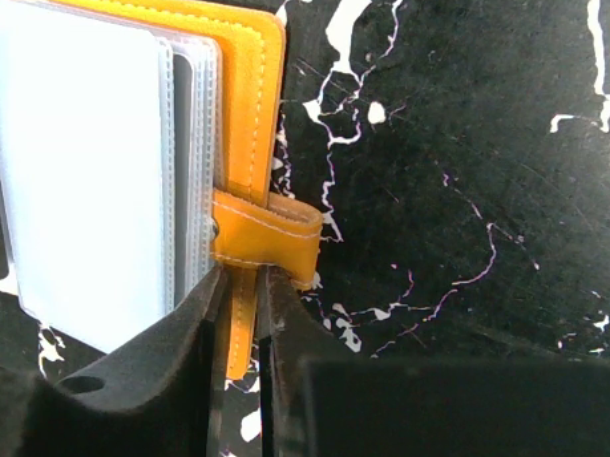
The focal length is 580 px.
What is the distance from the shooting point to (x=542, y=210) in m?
0.121

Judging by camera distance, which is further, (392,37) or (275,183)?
(275,183)

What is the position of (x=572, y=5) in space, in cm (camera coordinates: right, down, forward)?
(4.7, -3.9, 10.2)

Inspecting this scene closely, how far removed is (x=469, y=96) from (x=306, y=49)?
1.37 inches

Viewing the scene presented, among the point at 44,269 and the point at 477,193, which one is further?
the point at 44,269

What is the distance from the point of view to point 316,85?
0.124 metres

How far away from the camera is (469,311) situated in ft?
0.452

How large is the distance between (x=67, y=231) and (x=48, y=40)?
0.050m

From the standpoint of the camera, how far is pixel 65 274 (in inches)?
6.19

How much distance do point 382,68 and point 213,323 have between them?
0.205 feet

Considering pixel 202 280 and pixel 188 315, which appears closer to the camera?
pixel 188 315

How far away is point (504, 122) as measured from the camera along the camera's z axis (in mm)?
115

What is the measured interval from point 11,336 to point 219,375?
11.4 centimetres

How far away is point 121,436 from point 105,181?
0.097 m

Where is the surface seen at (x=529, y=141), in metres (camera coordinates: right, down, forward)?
(0.044, -0.017, 0.115)

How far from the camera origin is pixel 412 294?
0.140 m

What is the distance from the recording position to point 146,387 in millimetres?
73

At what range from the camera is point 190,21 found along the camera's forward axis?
12.3cm

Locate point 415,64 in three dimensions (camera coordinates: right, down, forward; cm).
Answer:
(2.2, -3.3, 11.5)

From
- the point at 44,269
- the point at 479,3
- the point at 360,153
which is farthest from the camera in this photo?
the point at 44,269

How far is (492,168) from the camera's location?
0.120 m

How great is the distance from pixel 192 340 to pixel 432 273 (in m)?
0.064

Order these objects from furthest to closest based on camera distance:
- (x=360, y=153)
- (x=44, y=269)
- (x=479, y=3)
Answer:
1. (x=44, y=269)
2. (x=360, y=153)
3. (x=479, y=3)
